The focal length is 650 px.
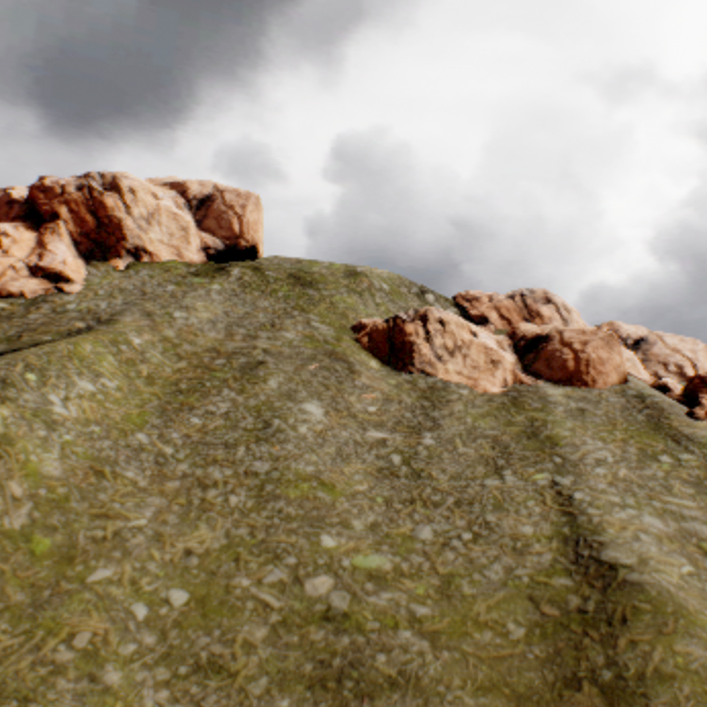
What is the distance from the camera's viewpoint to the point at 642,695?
21468 millimetres

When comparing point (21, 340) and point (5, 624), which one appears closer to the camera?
point (5, 624)

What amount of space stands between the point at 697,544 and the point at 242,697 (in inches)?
835

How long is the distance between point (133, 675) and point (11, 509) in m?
11.0

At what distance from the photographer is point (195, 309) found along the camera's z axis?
211 feet

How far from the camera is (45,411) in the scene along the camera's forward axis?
3895cm

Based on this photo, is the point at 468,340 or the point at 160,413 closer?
the point at 160,413

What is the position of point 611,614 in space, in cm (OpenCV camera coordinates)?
(1002, 990, 2525)

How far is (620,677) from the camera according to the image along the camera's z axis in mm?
22331

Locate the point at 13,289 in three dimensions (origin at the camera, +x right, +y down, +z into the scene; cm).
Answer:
(-3157, -643, 6547)

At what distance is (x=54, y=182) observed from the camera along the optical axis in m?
74.3

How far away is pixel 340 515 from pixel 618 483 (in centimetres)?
1564

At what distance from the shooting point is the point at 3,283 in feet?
217

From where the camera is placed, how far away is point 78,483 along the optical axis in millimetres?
34868

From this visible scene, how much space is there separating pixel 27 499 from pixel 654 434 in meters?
36.7

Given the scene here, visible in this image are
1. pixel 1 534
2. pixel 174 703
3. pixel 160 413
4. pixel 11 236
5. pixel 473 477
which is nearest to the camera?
pixel 174 703

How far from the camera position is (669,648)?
22805 mm

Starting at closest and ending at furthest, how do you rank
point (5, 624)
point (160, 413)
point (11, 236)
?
point (5, 624) < point (160, 413) < point (11, 236)

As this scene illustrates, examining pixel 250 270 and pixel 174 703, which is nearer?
pixel 174 703

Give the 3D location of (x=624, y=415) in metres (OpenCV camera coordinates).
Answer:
(19.97, 4.51, 46.63)

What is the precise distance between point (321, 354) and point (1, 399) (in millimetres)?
25004

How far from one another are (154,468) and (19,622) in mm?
12069

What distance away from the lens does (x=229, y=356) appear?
54.8m
